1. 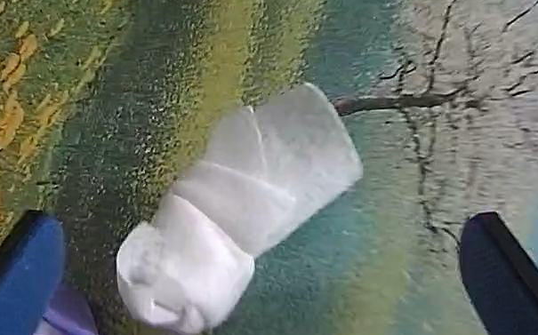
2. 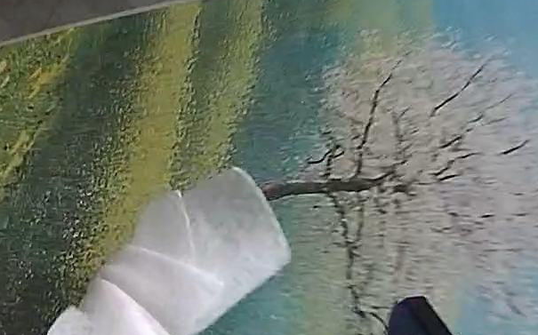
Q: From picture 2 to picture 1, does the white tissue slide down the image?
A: No.
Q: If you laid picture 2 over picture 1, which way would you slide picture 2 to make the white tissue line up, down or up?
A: Up.
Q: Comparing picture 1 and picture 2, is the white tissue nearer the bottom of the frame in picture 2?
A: Yes.
